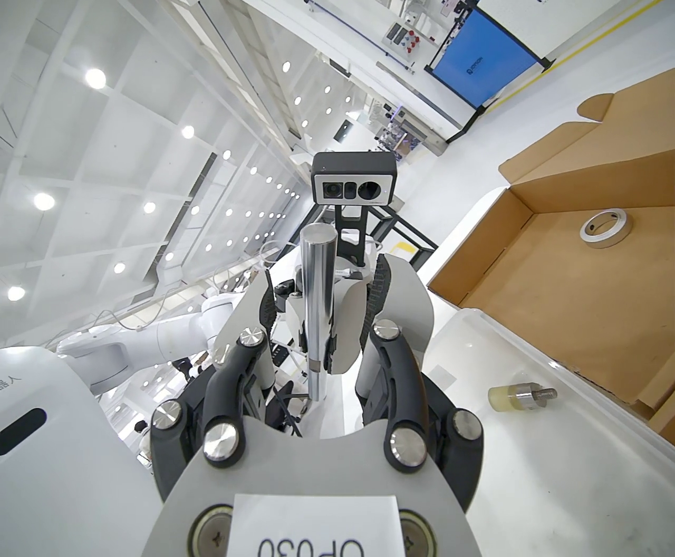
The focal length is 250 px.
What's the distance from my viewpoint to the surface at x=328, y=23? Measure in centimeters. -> approx. 323.4 centimeters
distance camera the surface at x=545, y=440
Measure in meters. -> approx. 0.207 meters
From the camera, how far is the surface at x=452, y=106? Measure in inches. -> approx. 140.1 inches
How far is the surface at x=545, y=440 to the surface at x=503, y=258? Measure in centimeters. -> approx. 27.3 centimeters
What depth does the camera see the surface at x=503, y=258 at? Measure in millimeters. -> approx. 403 millimeters
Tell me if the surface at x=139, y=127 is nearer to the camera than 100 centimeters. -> no
